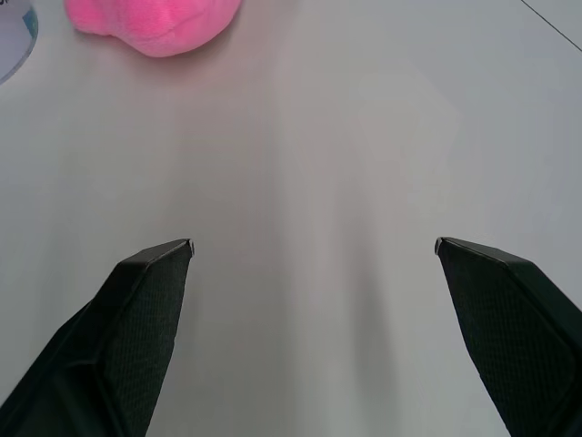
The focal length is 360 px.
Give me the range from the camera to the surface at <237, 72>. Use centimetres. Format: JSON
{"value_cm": 20.6}

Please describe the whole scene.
A smooth, light grey or white surface fills most of the view, with soft reflections and a thin dark line in the upper right corner. A fuzzy pink object and part of a pale, rounded item with a bluish patch are cut off at the upper left. Two black gripper fingers reach in from the lower corners with nothing between them.

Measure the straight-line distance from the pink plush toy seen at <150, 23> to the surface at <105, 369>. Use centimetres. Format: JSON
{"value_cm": 16.6}

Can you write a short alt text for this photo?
Two black gripper fingers are held open over a mostly empty pale surface, with a few items at the upper left edge.

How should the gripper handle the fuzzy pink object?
It looks soft, so close the fingers around it gently and avoid squeezing harder than needed to hold it.

